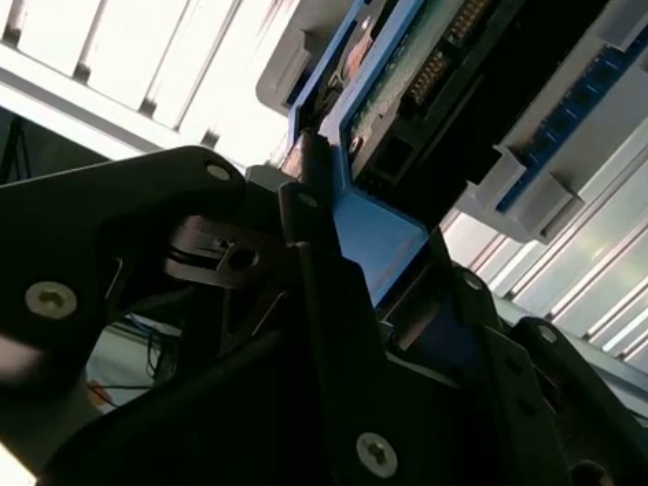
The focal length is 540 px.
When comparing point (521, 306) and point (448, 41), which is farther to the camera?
point (521, 306)

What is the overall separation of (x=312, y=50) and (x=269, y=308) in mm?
226

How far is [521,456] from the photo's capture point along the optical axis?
7.5cm

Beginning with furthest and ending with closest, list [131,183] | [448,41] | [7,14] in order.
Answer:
1. [7,14]
2. [448,41]
3. [131,183]

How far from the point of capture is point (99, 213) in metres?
0.085

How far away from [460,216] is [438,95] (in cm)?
24.6

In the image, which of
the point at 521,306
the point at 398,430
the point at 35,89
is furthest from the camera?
the point at 521,306

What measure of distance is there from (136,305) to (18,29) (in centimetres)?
26.7

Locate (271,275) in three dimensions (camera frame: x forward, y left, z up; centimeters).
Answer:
(11.0, 1.1, -0.6)

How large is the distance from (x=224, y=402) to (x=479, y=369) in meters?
0.045

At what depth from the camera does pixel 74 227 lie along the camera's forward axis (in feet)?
0.264

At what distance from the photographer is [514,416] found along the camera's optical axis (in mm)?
82

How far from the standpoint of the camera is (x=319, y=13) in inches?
11.12

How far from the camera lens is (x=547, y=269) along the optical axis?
0.383 m

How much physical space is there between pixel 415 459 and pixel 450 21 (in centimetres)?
9.0

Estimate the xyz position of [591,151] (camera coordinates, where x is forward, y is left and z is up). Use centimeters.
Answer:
(32.9, -16.2, 5.6)

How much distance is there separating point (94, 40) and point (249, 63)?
86 millimetres

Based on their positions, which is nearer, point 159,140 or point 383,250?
point 383,250

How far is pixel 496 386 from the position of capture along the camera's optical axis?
87mm

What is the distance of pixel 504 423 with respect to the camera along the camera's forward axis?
3.17 inches

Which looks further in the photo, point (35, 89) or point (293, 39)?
point (35, 89)

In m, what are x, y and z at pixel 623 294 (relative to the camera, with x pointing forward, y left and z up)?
(0.396, -0.219, -0.038)

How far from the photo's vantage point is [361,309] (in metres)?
0.088
